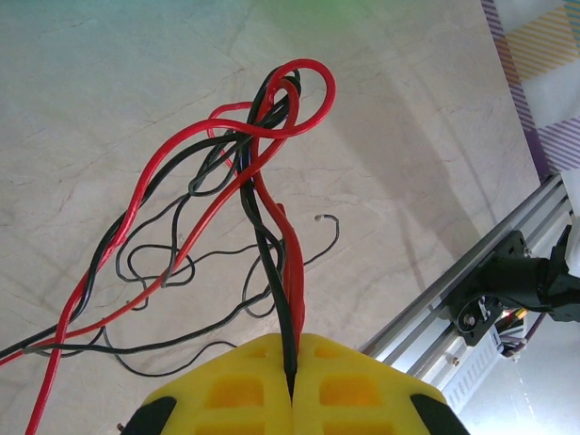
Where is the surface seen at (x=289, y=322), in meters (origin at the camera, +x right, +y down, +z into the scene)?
(0.000, 0.023, 0.081)

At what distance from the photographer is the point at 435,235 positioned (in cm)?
43.8

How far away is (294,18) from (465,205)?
31.2cm

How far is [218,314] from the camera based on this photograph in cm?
28.1

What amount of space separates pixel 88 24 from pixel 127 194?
0.400 feet

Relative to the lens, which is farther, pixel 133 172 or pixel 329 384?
pixel 133 172

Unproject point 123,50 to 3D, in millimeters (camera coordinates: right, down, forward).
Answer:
(-121, -122, 266)

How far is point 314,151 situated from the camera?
352 millimetres

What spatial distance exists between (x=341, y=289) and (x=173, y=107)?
216mm

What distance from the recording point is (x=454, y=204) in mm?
467

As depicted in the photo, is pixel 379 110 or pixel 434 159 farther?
pixel 434 159

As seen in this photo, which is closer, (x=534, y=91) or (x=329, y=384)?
(x=329, y=384)

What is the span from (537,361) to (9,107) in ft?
2.207

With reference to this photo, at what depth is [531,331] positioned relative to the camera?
1.735ft

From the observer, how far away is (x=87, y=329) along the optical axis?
22.9cm

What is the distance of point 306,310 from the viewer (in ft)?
1.064

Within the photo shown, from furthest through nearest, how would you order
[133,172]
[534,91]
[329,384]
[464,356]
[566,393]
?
[534,91] > [566,393] > [464,356] > [133,172] > [329,384]

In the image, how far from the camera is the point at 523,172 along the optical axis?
1.916ft

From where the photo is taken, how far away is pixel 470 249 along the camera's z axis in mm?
475

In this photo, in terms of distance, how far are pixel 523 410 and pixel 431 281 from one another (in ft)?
0.828

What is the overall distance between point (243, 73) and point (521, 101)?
576 millimetres

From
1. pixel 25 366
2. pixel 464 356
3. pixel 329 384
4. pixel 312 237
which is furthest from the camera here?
pixel 464 356

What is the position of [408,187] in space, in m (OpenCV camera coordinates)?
(0.135, -0.034, 0.421)
